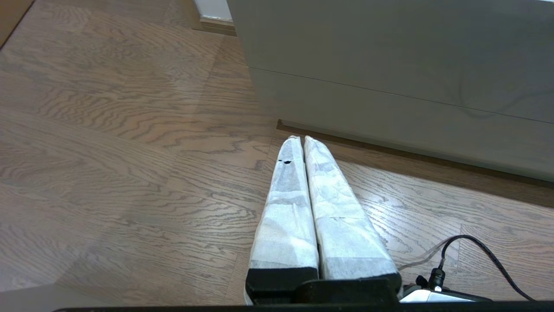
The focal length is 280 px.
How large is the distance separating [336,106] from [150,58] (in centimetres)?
83.6

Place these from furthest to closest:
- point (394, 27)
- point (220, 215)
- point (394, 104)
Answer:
1. point (220, 215)
2. point (394, 104)
3. point (394, 27)

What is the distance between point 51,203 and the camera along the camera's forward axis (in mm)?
993

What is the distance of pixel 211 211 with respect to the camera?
0.913m

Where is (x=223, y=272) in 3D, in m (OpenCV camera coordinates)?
(-0.162, 0.341, 0.847)

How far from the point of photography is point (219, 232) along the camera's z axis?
888 millimetres

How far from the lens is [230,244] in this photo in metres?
0.871

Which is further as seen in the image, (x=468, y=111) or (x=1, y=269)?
(x=1, y=269)

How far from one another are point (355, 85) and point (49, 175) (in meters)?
1.122

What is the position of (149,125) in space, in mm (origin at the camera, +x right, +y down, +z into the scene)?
(-477, -128, 1042)

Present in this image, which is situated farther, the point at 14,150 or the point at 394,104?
the point at 14,150

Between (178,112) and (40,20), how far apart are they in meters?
0.902

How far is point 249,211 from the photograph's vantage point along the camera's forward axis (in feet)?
2.948

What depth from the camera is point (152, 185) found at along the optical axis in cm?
96.6

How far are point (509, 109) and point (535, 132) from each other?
0.376 feet

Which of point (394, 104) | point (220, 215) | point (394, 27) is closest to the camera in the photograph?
point (394, 27)

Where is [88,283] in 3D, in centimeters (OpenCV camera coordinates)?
(-60.3, 39.4, 88.7)

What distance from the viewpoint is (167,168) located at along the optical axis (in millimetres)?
979

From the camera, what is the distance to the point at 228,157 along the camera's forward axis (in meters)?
0.967

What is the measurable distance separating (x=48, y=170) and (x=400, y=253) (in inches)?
49.62

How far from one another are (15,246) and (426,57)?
4.417 ft

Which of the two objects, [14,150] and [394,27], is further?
[14,150]

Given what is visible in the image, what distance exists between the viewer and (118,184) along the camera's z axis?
98.2 centimetres
